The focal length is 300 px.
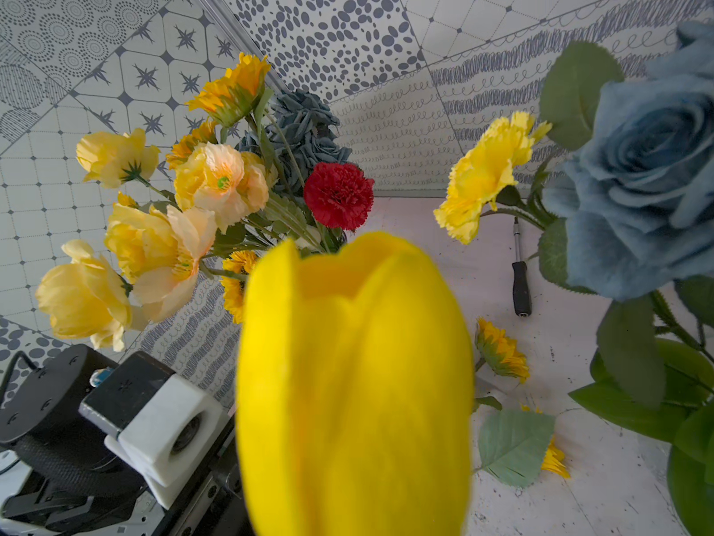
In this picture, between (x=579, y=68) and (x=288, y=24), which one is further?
(x=288, y=24)

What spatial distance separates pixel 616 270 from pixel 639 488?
1.098ft

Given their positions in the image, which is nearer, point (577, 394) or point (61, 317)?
point (61, 317)

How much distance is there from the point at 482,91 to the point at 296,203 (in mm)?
348

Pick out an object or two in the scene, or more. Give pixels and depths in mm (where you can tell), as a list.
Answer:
- tulip (357, 394)
- leaf (515, 445): 350 mm
- screwdriver (520, 274): 479 mm

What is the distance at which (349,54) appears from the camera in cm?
55.7

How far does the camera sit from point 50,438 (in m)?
0.167

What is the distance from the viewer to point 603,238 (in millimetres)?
127

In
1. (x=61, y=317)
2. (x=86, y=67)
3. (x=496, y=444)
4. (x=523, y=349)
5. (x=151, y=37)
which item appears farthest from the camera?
(x=151, y=37)

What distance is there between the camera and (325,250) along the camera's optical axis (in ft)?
1.341

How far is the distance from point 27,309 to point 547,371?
2.765 ft

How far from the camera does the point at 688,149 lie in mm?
107

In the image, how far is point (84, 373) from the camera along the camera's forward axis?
0.177 m

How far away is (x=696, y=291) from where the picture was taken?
11.2 cm

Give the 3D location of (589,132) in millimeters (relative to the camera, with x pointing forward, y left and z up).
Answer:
(155, -117, 64)

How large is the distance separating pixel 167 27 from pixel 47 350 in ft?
2.037

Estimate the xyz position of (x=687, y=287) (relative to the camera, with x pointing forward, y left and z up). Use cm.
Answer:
(11.4, -12.0, -0.7)

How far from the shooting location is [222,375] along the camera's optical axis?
0.770m
